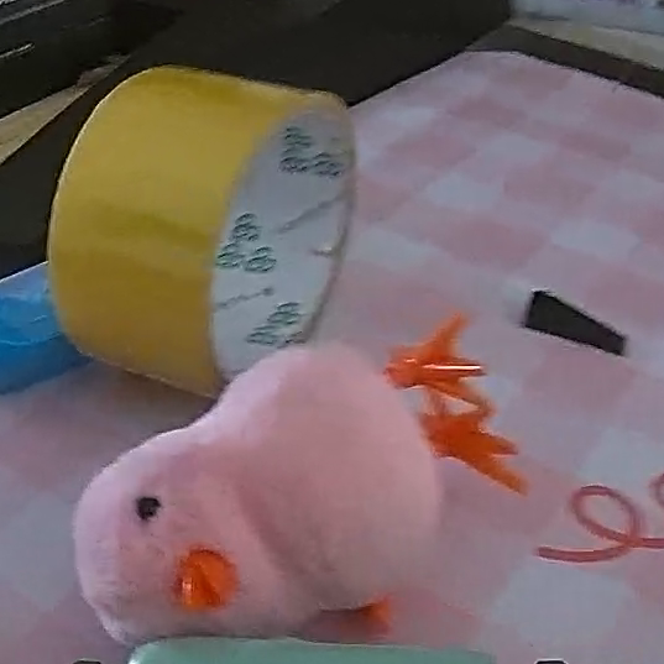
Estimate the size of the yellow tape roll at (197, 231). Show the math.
True span ≈ 7.5 cm
Edge pixels: (170, 384), (226, 75)
Span in pixels = √((226 - 170)² + (384 - 75)²) = 314 px
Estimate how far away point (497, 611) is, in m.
0.199
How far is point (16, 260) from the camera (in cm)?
30.2
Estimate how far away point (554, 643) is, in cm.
19.3
